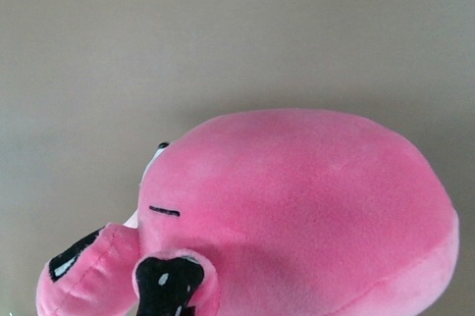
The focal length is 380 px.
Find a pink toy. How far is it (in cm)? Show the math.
Location: (317, 222)
Edges: (107, 225), (458, 244)
Apparent span = √((458 − 107)² + (244 − 225)²) = 352 px
Physical span ≈ 17.4 cm
Distance from the camera = focal length × physical span / apparent span = 380 × 17.4 / 352 = 18.8 cm
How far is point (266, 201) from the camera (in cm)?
17.8
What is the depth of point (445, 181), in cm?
42.1
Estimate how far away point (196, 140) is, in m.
0.212
